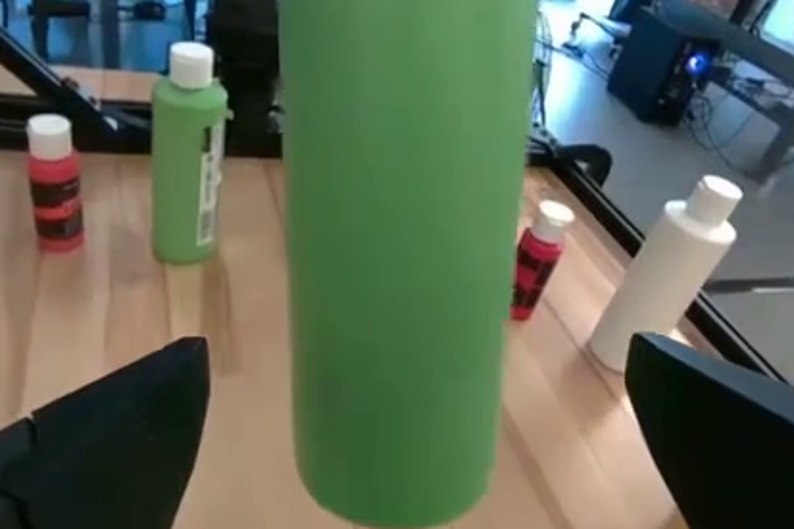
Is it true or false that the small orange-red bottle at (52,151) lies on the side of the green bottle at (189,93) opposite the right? True.
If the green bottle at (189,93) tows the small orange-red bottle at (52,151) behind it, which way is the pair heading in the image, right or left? Right.
